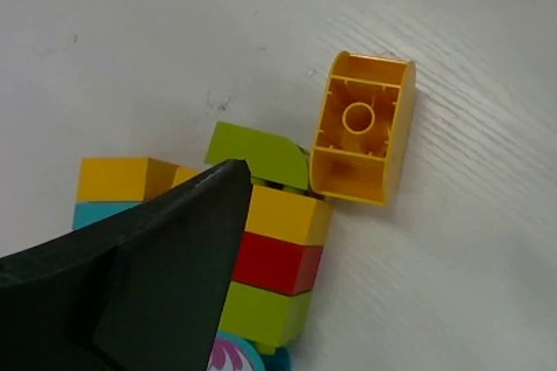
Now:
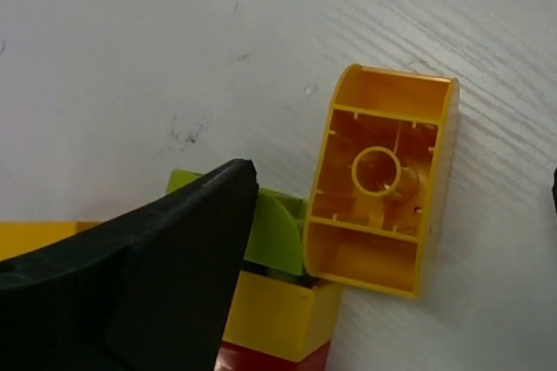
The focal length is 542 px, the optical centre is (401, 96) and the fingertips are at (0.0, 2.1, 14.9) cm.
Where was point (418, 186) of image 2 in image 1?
[385, 127]
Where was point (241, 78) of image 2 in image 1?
[259, 64]
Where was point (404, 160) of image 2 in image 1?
[377, 111]
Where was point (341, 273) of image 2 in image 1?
[334, 190]
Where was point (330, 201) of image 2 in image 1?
[327, 138]
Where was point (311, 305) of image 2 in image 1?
[313, 207]
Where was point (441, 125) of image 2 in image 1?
[401, 88]
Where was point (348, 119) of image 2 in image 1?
[340, 84]
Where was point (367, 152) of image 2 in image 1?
[352, 106]
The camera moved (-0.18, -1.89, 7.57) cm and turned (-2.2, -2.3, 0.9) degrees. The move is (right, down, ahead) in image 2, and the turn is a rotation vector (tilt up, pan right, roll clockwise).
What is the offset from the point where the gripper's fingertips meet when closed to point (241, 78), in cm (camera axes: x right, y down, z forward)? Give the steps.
Same point in image 1: (259, 64)
Lens distortion: small
Without the rotation = (259, 64) rotated by (2.2, 2.3, -0.9) degrees = (281, 46)
Disparity in x = 281 − 241 = 40 px
Pixels from centre = 281 − 401 = -120 px
Depth = (focal length × move right − pixels from centre × move ahead) ÷ disparity = (542 × (-0.18) − (-120) × 7.57) ÷ 40 = (-97.56 − (-908.4)) ÷ 40 = 810.84 ÷ 40 = 20.3 cm
Right of the camera = (x − centre x) × depth ÷ focal length = (241 − 401) × 20.3 ÷ 542 = -6.0 cm
Down from the camera = (y − centre y) × depth ÷ focal length = (78 − 96) × 20.3 ÷ 542 = -0.7 cm
Offset = (right, down, depth) − fingertips = (-6.0, -0.7, 20.3) − (0.0, 2.1, 14.9) = (-6.0, -2.8, 5.4) cm
If I closed now, would that point be between the fingertips? no
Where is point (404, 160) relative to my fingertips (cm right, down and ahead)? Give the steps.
Same point in image 1: (377, 111)
Lens distortion: small
Without the rotation = (377, 111) rotated by (2.2, 2.3, -0.9) degrees = (399, 90)
Disparity in y = 90 − 160 = -70 px
Pixels from centre = 90 − 96 = -6 px
Depth = (focal length × move down − pixels from centre × move ahead) ÷ disparity = (542 × (-1.89) − (-6) × 7.57) ÷ (-70) = (-1024.38 − (-45.42)) ÷ (-70) = -978.96 ÷ (-70) = 14.0 cm
Right of the camera = (x − centre x) × depth ÷ focal length = (404 − 401) × 14.0 ÷ 542 = 0.1 cm
Down from the camera = (y − centre y) × depth ÷ focal length = (160 − 96) × 14.0 ÷ 542 = 1.7 cm
Offset = (right, down, depth) − fingertips = (0.1, 1.7, 14.0) − (0.0, 2.1, 14.9) = (0.1, -0.4, -0.9) cm
If I closed now, would that point be between the fingertips? maybe
